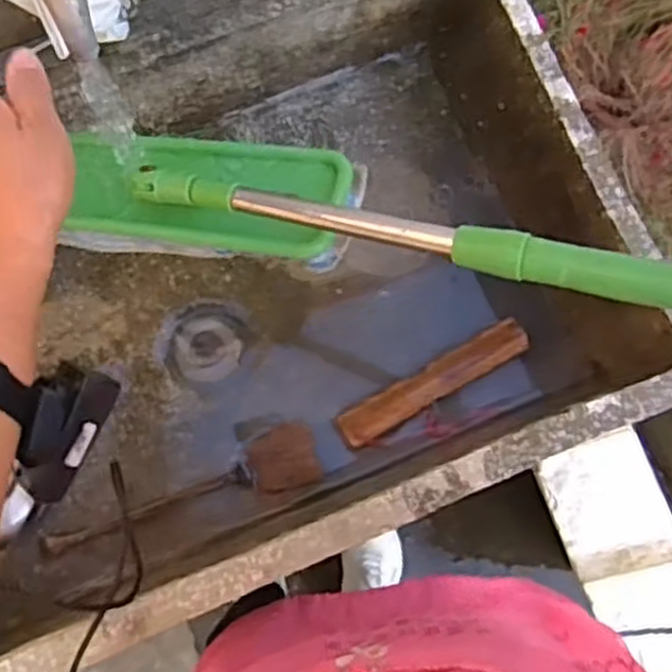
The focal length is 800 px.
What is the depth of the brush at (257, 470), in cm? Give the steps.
Edges: (40, 541), (322, 466)
Real span across the view: about 30.7 cm
Span in the image = sqrt((322 - 40)^2 + (541 - 466)^2) = 292 px
Distance from the camera = focal length * real span / span in the image = 800 * 30.7 / 292 = 84.1 cm
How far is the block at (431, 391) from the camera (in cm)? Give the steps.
Edges: (340, 437), (524, 331)
Real span across the view: about 22.5 cm
Span in the image = sqrt((524 - 340)^2 + (437 - 331)^2) = 212 px
Distance from the camera = focal length * real span / span in the image = 800 * 22.5 / 212 = 84.9 cm
